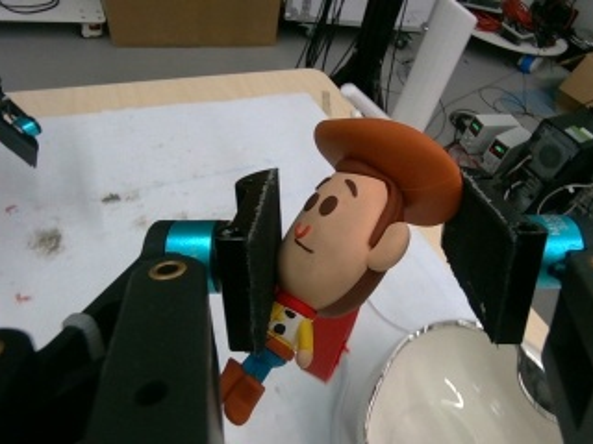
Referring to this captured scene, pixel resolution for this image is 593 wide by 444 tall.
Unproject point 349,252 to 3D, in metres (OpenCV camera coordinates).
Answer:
(0.013, 0.007, 0.095)

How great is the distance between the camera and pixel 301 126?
0.530 meters

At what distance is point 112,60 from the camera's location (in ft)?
5.709

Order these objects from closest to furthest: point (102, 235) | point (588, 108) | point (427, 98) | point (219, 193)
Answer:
point (427, 98)
point (102, 235)
point (219, 193)
point (588, 108)

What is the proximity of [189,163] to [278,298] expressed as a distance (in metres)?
0.377

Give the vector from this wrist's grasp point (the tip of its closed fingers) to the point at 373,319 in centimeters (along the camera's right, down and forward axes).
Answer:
(4.7, 7.7, 22.8)

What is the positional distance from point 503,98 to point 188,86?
83.88 inches

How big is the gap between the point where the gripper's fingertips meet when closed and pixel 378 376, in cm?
15.1

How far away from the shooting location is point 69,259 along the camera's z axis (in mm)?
352

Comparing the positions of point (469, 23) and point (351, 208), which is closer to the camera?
point (351, 208)

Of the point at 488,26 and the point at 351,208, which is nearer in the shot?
the point at 351,208

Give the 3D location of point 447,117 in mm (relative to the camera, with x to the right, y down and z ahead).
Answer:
(752, -521, 1943)

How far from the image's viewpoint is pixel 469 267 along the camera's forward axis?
96 mm

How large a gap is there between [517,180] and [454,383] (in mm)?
1407

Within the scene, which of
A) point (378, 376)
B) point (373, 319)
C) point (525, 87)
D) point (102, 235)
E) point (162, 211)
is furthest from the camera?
point (525, 87)

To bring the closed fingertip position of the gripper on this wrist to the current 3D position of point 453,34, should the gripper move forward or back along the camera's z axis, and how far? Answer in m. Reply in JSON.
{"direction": "forward", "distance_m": 0.065}

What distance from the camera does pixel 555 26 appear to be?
8.370ft

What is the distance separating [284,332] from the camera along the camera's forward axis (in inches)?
3.83

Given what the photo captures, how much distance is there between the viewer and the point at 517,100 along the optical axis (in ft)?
7.205

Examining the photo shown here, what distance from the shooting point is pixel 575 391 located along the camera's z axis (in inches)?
2.56

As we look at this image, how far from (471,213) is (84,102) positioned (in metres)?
0.543

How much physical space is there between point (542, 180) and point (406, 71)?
1.105 m

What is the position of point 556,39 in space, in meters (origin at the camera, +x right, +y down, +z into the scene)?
(1.752, -1.231, 2.550)

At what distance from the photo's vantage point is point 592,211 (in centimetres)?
138.8

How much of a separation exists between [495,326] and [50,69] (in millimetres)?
1936

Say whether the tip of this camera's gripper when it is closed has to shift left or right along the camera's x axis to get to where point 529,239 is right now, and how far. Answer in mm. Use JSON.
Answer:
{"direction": "right", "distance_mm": 26}

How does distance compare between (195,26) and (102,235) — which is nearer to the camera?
(102,235)
